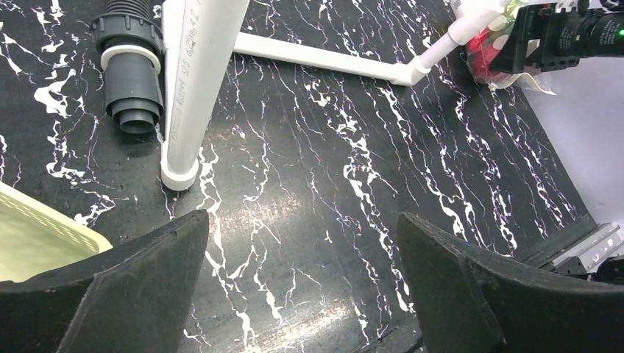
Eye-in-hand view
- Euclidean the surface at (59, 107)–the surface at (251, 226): 230 mm
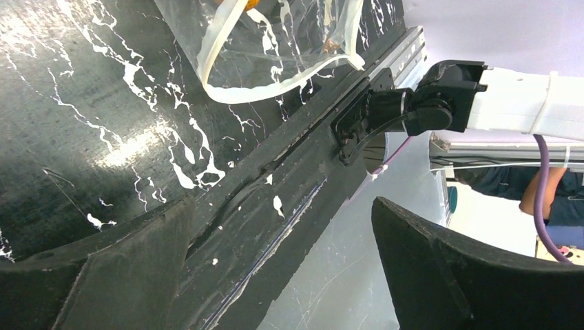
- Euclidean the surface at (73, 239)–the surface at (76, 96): 88 mm
